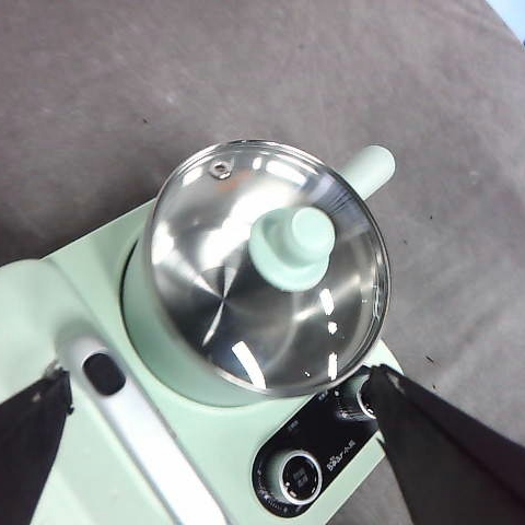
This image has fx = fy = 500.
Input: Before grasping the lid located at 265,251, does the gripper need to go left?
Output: Nope.
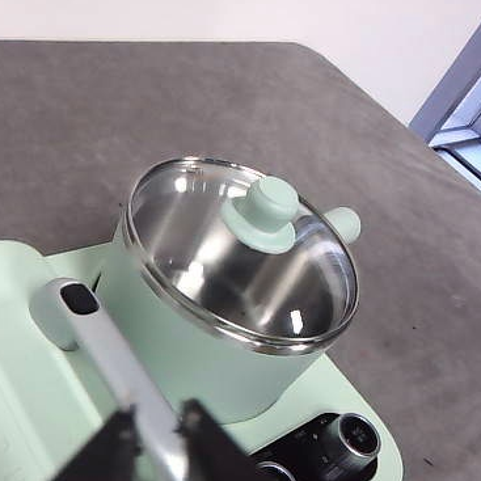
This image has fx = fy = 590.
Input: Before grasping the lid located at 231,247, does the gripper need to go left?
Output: Nope.
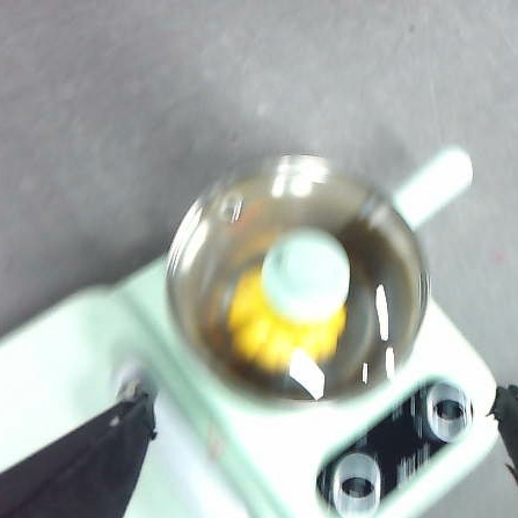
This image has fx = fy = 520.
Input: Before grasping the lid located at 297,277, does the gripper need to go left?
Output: Yep.
